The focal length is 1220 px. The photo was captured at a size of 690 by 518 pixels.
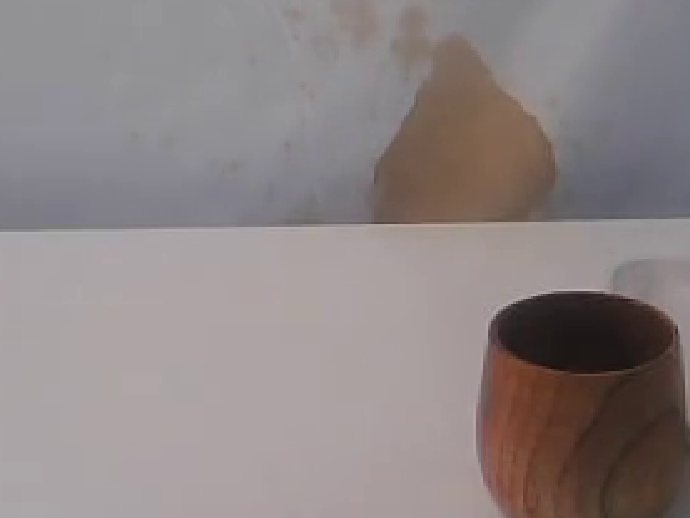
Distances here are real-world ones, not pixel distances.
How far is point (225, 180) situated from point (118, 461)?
0.869 feet

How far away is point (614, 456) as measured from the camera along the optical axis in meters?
0.402

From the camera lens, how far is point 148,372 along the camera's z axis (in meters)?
0.560

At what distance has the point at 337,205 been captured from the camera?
731 millimetres

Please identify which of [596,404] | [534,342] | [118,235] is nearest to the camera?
[596,404]

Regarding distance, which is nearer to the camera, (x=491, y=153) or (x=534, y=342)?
(x=534, y=342)

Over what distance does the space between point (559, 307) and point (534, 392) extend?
5.3 centimetres

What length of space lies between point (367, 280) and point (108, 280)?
13.8cm

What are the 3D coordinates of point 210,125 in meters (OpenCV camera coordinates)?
(-0.077, -0.077, 0.706)

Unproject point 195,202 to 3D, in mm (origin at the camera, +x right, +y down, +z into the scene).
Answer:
(-90, -34, 736)

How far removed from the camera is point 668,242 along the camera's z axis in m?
0.663

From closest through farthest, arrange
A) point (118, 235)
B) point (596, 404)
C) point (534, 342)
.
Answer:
point (596, 404)
point (534, 342)
point (118, 235)

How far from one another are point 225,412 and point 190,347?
0.199ft

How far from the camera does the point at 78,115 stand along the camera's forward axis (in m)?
0.705

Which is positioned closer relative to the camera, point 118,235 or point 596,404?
point 596,404

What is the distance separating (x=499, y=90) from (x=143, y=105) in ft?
0.661

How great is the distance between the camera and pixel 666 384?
400 mm

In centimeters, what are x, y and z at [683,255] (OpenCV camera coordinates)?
(17.6, -0.2, 64.3)

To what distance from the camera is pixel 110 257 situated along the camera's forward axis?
67.5 cm

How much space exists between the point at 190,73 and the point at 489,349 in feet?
1.074

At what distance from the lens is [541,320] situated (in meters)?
0.445

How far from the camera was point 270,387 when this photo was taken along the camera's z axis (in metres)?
0.546
